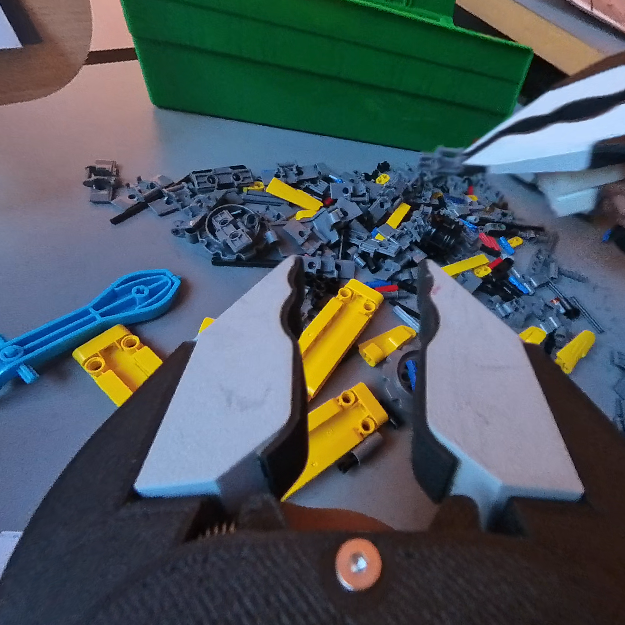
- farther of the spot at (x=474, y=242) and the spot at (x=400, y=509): The spot at (x=474, y=242)
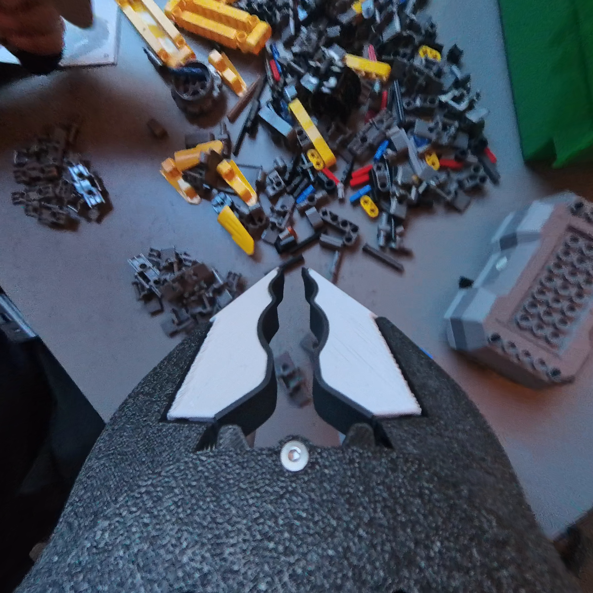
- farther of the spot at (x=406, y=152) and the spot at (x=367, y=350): The spot at (x=406, y=152)
